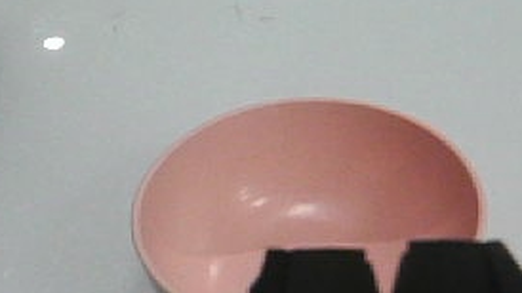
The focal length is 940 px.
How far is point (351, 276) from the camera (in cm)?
10.1
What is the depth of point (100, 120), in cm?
49.3
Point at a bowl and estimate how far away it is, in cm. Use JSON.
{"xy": [282, 175], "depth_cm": 40.9}
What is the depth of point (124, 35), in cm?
56.7
